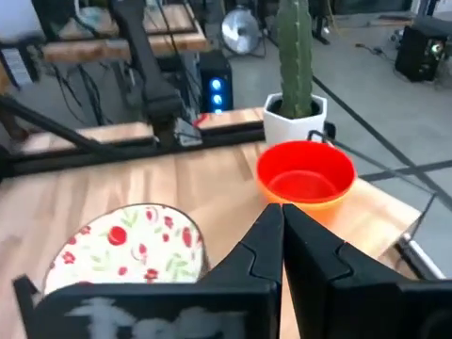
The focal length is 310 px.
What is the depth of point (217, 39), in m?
3.81
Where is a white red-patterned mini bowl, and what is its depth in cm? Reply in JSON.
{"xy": [137, 246], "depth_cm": 28.3}
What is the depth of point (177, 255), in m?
0.28
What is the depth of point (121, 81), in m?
2.58
